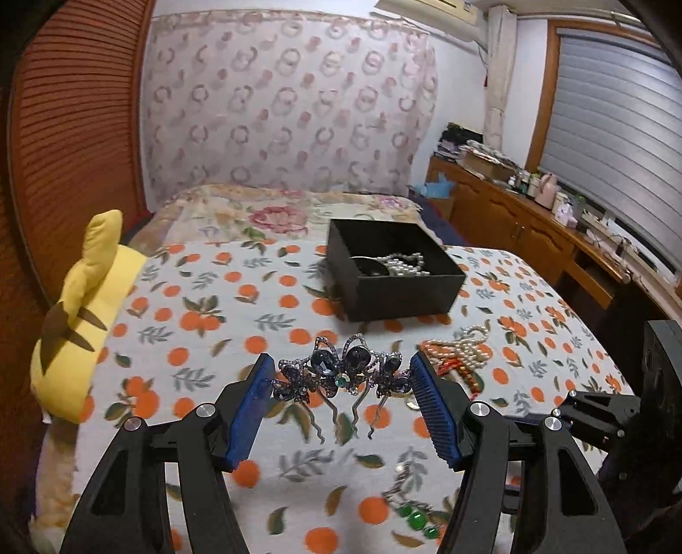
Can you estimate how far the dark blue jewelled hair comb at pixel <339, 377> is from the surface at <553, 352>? 32.6 cm
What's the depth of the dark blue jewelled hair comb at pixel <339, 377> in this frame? 11.1 cm
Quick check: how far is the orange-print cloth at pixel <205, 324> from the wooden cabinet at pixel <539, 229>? 161.3 cm
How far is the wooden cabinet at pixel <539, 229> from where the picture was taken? 119.2 cm
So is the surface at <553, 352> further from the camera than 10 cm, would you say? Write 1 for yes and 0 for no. 1
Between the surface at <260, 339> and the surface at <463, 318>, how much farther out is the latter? 6.5 cm
